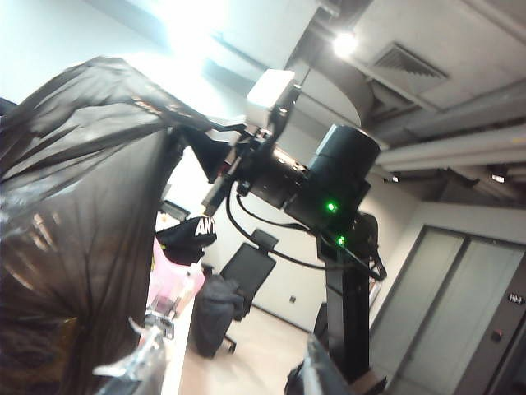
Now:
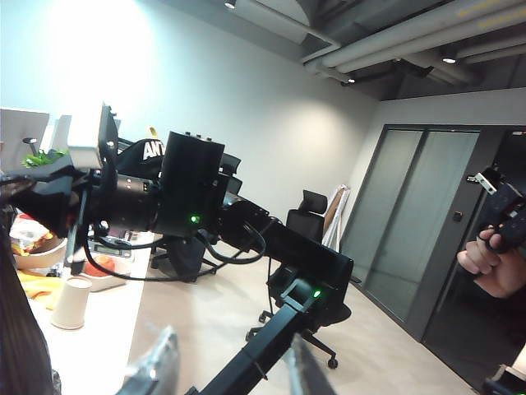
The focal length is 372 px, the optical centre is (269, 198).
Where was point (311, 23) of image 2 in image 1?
[363, 123]
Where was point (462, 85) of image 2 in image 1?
[508, 200]
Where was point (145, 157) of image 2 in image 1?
[197, 231]
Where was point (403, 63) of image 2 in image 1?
[449, 172]
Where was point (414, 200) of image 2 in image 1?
[450, 309]
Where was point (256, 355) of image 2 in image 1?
moved
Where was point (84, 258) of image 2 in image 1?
moved
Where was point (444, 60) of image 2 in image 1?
[493, 176]
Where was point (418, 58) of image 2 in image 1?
[466, 170]
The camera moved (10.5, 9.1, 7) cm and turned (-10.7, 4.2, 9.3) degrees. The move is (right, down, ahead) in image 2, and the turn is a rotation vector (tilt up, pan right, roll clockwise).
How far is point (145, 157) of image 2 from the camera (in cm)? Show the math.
Match in image 1: (197, 231)
Lens distortion: small
Corrected for the turn = (197, 231) rotated by (10.7, -4.2, -9.3) degrees = (169, 175)
Shift in x = 169 - 145 = 24 px
Pixels from centre = 169 - 269 = -100 px
Depth = (focal length * move right - pixels from centre * move ahead) / shift = (372 * 10.5 - (-100) * 7) / 24 = (3906 - (-700)) / 24 = 4606 / 24 = 191.9 cm
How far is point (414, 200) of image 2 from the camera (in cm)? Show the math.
Match in image 1: (450, 309)
Lens distortion: small
Corrected for the turn = (450, 309) rotated by (10.7, -4.2, -9.3) degrees = (422, 208)
Shift in x = 422 - 414 = 8 px, too small to triangulate
Depth ≈ 425.3 cm
